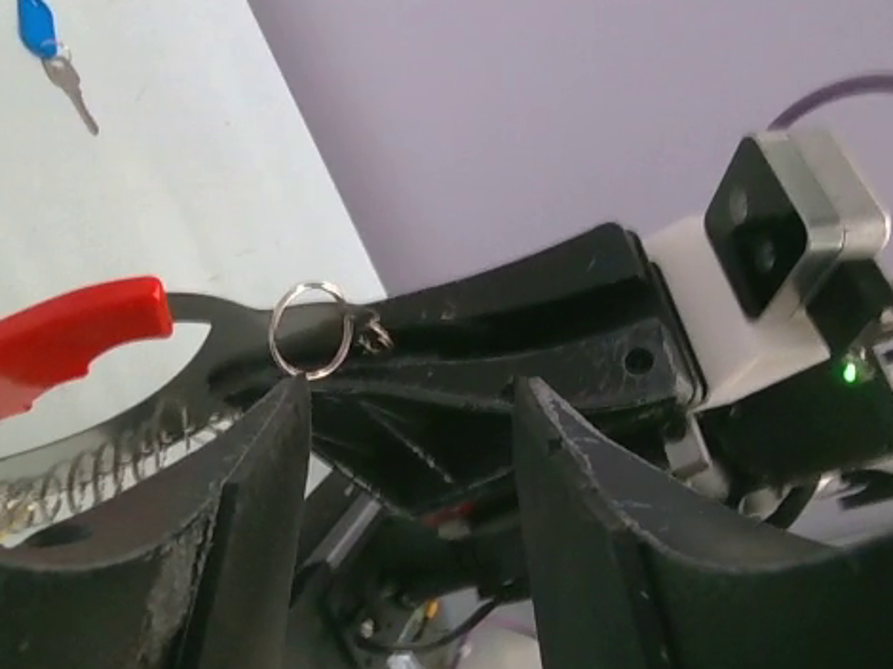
Question: Horizontally, does moving the gripper right lead toward the blue key? (Y/N)
Answer: N

Question: To back off from the bare silver key shaft, should the gripper slide right or left?
Answer: right

